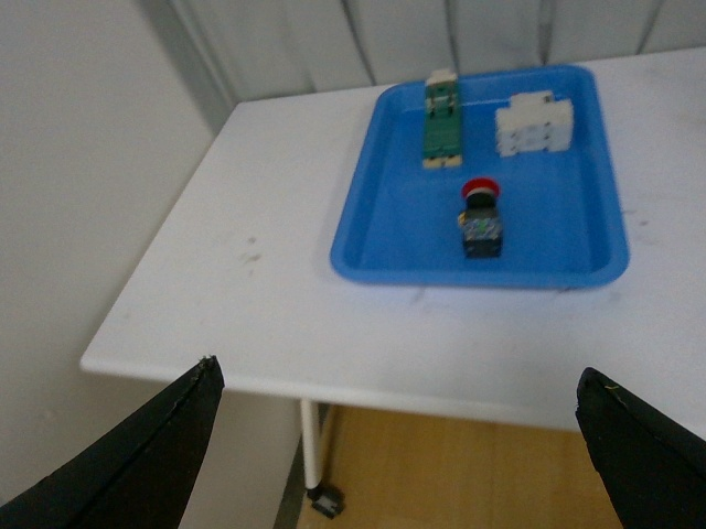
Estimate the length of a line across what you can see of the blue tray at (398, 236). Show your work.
Real size ≈ 26.1 cm
Edge pixels: (353, 176), (612, 176)
Apparent size = 612 − 353 = 259 px
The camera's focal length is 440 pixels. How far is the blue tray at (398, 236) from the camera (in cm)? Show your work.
Depth = focal length × real size ÷ apparent size = 440 × 26.1 ÷ 259 = 44.3 cm
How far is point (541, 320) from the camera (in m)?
0.375
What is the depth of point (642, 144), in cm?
46.3
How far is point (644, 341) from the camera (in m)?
0.342
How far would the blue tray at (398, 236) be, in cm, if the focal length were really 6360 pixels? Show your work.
Depth = focal length × real size ÷ apparent size = 6360 × 26.1 ÷ 259 = 640.9 cm
